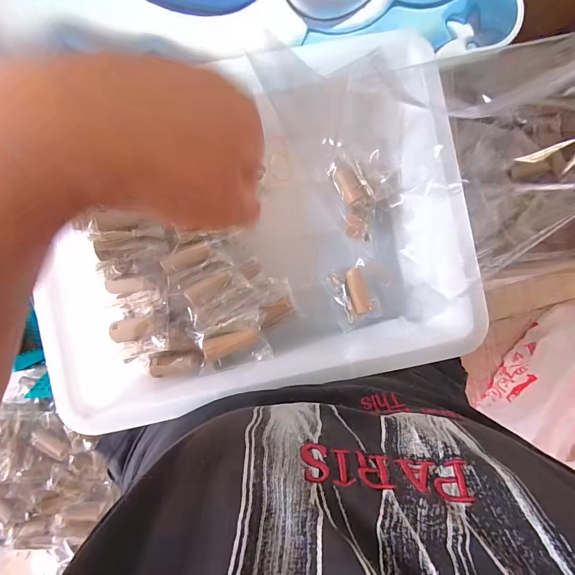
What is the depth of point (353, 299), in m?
0.394
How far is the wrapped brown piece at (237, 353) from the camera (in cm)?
35.2
